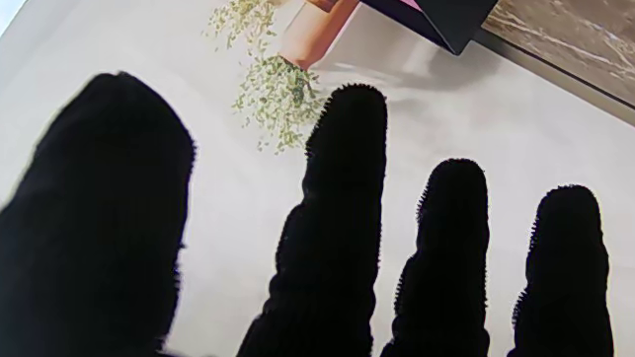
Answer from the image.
Between the surface at column 210, row 69 and the surface at column 57, row 21, the one that lies farther from the camera is the surface at column 57, row 21.
The surface at column 10, row 55 is at a depth of 45.3 in.
In the comparison between the surface at column 7, row 65 and the surface at column 239, row 120, the closer to the camera is the surface at column 239, row 120.
